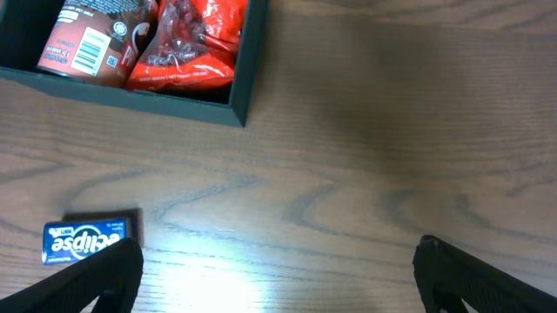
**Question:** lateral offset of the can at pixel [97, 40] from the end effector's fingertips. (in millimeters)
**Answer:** Left 151 millimetres.

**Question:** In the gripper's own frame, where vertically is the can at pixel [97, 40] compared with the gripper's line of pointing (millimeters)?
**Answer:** Up 61 millimetres.

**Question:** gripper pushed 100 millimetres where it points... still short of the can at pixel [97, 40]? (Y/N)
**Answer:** Y.

